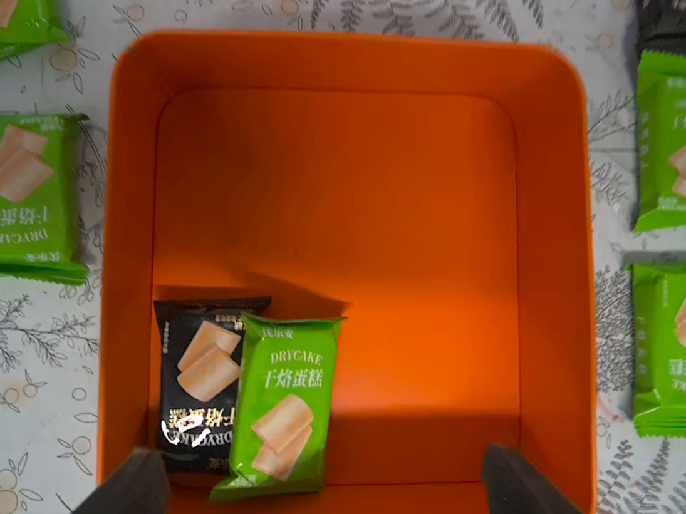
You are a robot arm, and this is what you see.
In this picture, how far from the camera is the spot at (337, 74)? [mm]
198 mm.

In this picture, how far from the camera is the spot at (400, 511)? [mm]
201 mm.

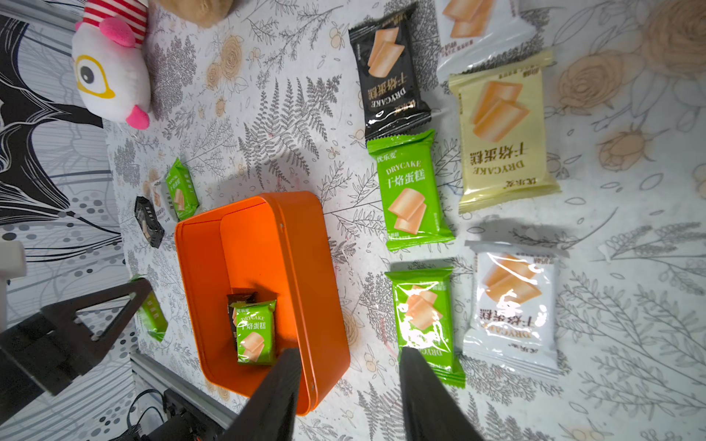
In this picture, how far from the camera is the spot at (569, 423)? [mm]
159 mm.

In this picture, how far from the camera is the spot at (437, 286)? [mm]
179 mm.

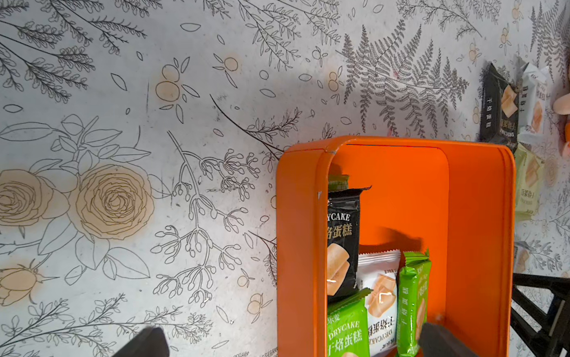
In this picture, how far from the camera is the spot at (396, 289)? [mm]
226 mm.

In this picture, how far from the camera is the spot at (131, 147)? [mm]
156 mm.

